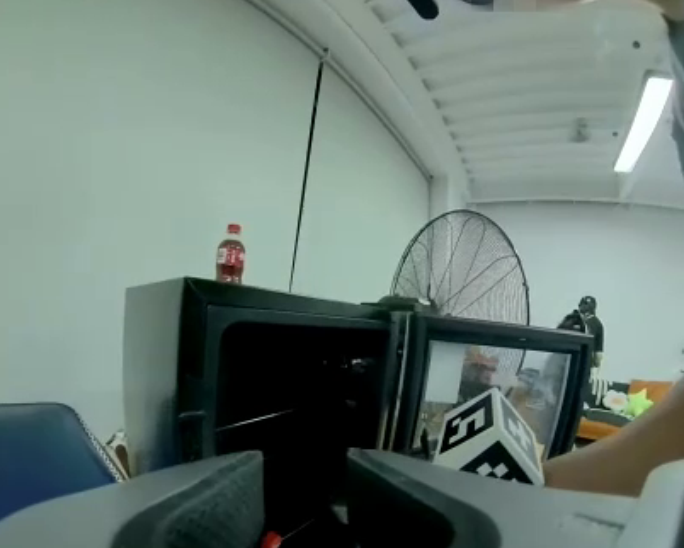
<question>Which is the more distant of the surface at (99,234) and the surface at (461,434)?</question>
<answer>surface at (99,234)</answer>
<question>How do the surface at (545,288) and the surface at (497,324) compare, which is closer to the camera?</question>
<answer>surface at (497,324)</answer>
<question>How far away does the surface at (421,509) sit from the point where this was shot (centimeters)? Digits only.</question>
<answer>5.7</answer>
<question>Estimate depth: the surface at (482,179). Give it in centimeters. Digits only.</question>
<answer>306.5</answer>
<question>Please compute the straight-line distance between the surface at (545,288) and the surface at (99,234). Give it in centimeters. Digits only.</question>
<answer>363.1</answer>
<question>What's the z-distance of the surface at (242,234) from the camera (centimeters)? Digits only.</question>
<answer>97.6</answer>
